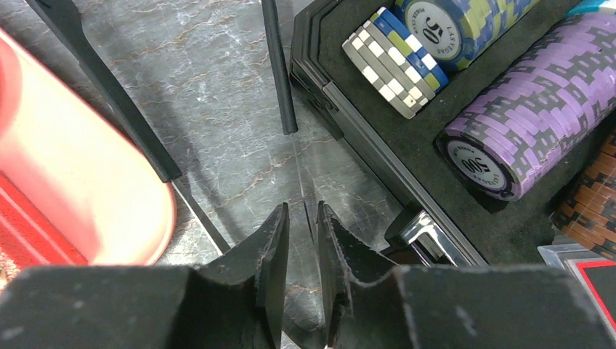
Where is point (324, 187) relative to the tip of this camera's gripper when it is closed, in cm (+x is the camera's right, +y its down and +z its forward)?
(1.1, -1.0, 2.1)

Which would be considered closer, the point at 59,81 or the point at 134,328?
the point at 134,328

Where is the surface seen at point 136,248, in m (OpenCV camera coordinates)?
(-0.086, 0.037, 0.158)

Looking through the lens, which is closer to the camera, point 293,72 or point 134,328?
point 134,328

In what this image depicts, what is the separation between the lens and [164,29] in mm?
160

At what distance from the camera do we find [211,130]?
0.164 metres

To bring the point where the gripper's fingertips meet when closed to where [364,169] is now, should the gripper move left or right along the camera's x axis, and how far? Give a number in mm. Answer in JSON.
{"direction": "right", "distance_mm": 33}

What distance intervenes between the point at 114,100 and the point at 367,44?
0.365ft

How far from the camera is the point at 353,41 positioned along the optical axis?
112 millimetres

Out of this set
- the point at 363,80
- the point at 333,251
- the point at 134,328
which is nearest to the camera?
the point at 134,328

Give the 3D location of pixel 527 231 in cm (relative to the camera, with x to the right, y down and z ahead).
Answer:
(9.3, 2.4, 13.1)

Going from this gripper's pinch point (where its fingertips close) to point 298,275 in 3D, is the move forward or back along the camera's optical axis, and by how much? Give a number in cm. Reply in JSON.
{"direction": "forward", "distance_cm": 2.2}

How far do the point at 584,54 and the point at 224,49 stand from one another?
0.502ft

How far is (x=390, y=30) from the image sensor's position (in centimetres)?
10.9

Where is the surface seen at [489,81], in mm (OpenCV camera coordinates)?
(72, -37, 123)

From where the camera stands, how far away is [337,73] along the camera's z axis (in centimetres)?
11.6

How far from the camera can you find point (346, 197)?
172 millimetres

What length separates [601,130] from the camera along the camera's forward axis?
0.405ft

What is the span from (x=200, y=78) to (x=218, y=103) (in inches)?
0.61

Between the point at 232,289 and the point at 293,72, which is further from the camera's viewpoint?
the point at 293,72

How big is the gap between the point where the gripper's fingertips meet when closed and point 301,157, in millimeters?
33

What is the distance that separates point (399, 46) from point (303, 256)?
114 millimetres

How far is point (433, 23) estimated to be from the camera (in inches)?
4.70

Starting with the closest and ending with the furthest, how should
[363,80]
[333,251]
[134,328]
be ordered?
[134,328], [333,251], [363,80]

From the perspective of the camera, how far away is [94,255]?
15.7 cm

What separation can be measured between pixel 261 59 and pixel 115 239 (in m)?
0.119

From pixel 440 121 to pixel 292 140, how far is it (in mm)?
76
